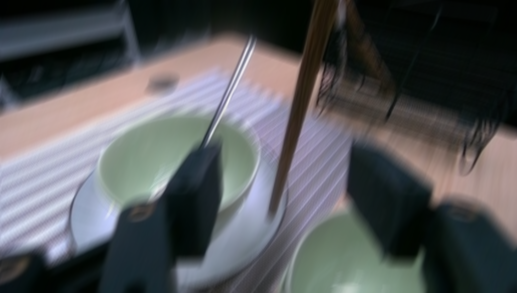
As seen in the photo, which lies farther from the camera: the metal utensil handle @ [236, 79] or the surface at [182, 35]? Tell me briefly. The surface at [182, 35] is more distant.
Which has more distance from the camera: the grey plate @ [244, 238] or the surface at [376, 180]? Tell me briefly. That would be the grey plate @ [244, 238].
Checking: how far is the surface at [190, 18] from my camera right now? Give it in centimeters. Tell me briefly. Estimated at 228.4 cm.
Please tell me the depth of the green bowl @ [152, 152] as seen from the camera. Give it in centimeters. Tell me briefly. Looks like 24.1 cm.
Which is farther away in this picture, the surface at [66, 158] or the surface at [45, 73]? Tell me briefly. Farther: the surface at [45, 73]
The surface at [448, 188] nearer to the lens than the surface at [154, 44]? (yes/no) Yes
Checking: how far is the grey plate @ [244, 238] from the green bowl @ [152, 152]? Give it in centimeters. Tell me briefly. approx 11.4 cm
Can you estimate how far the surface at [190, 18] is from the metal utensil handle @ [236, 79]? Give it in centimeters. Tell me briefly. Roughly 236.0 cm in a straight line.
